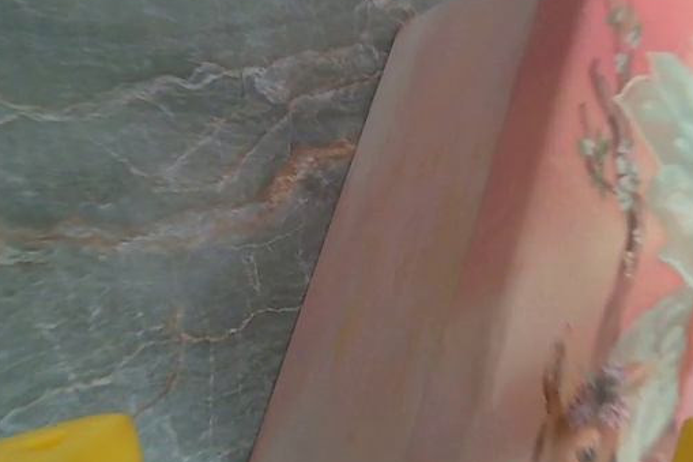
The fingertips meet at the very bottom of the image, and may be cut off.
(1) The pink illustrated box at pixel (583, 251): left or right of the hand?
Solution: right
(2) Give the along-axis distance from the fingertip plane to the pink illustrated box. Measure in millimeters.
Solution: 18
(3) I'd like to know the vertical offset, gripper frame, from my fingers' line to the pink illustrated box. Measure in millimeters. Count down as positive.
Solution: -28
